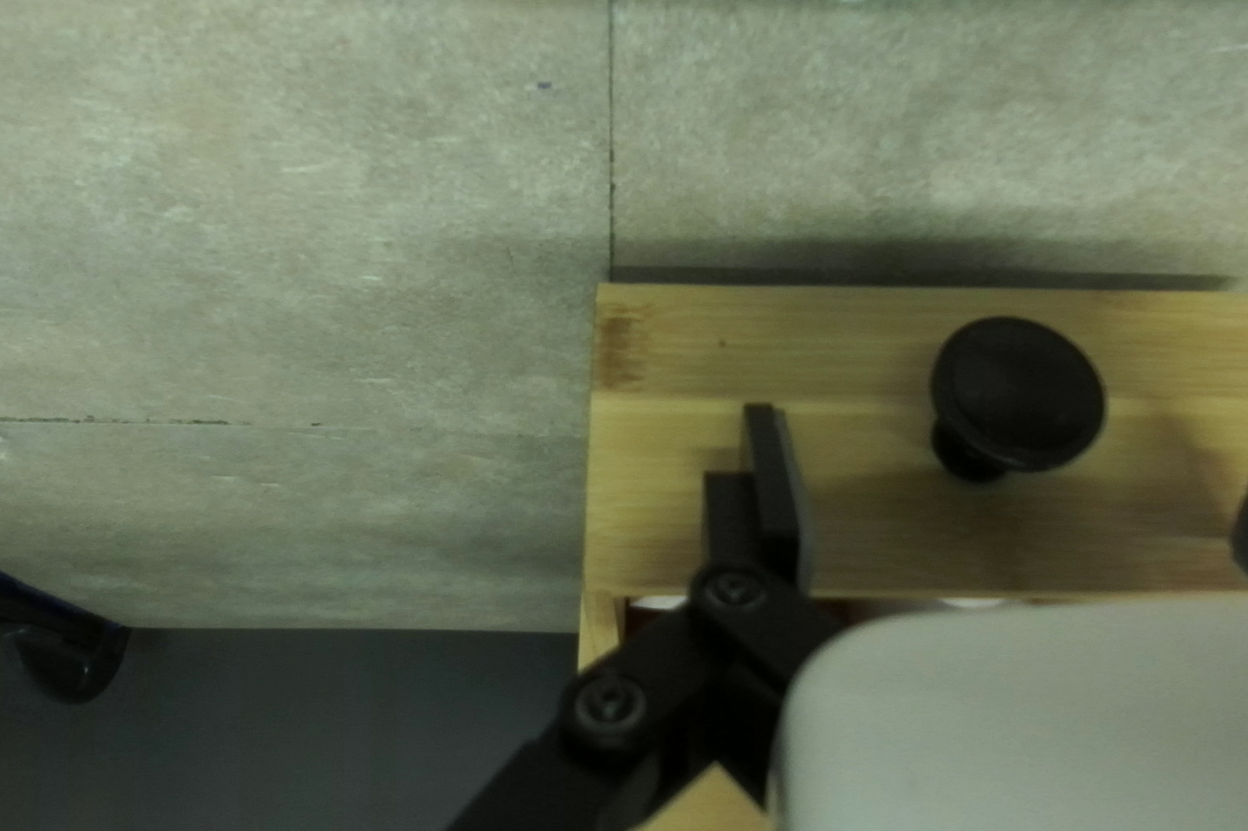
Q1. What's the actual width across the black knob?
(A) 34 millimeters (B) 17 millimeters (C) 4 millimeters (D) 8 millimeters
A1. A

Q2. What is the depth value of the black knob?
(A) 245 millimeters (B) 109 millimeters (C) 368 millimeters (D) 163 millimeters
A2. D

